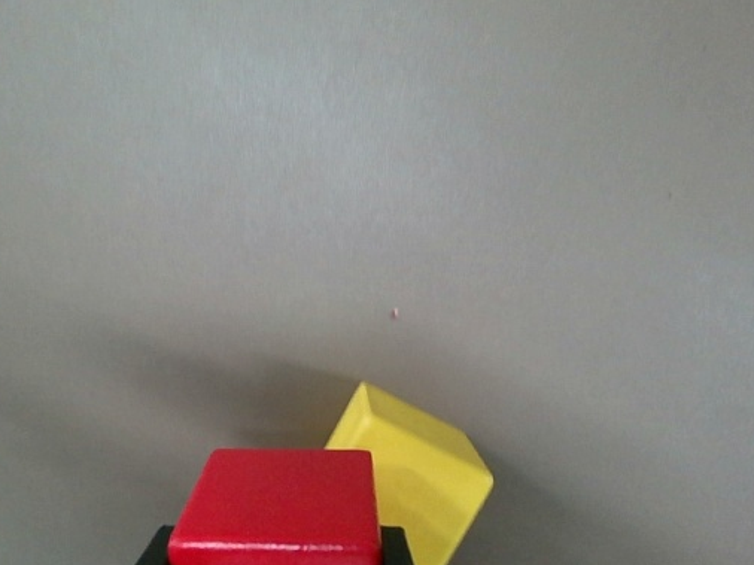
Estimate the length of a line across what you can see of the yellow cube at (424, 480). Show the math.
Real size ~ 6.6 cm
Edges: (358, 387), (463, 535)
Size in pixels = sqrt((463 - 358)**2 + (535 - 387)**2) = 181 px
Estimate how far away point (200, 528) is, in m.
0.142
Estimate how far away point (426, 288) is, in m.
0.230
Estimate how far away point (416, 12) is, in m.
0.213
